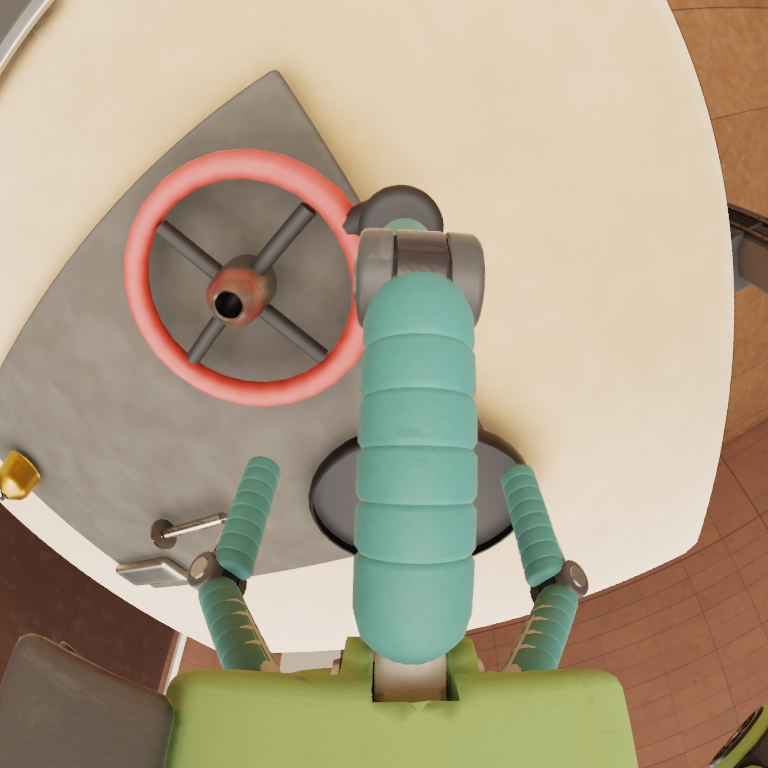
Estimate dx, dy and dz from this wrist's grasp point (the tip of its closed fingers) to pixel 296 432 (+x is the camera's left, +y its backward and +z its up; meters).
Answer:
(0.072, -0.166, -0.028)

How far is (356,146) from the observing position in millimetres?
193

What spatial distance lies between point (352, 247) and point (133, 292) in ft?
0.447

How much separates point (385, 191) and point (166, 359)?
185 mm

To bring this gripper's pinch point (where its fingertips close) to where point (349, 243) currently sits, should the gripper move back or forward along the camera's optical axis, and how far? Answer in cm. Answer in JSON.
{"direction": "forward", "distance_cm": 5.3}

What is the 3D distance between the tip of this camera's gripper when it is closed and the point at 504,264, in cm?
15.2

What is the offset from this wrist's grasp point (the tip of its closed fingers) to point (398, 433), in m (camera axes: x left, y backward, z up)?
(0.002, 0.092, 0.005)

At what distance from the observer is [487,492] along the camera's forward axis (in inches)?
12.95

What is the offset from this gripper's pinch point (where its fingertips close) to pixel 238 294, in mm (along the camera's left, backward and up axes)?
(78, -55, 56)

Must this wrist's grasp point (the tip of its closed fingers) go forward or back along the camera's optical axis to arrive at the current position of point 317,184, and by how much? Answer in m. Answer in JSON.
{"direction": "forward", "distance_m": 0.036}

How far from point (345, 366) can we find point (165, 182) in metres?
0.146

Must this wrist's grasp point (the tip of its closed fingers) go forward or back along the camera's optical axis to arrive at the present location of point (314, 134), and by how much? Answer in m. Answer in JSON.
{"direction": "forward", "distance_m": 0.046}

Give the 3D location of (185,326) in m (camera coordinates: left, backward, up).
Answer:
(0.138, -0.244, 0.040)

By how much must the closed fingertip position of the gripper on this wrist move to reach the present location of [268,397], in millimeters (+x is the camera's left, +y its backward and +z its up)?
(77, -108, 2)

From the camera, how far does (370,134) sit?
18.9 cm

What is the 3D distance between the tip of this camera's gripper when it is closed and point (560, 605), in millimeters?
82

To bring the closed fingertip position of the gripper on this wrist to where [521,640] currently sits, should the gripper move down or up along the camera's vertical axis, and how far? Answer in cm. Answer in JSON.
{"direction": "down", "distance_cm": 5.8}

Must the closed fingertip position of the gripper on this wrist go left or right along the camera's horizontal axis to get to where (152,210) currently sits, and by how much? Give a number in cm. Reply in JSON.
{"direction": "left", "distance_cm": 12.8}

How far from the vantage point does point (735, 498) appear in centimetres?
162.7

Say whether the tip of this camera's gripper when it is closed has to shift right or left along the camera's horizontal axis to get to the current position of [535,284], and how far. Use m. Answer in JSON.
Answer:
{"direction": "right", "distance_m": 0.097}
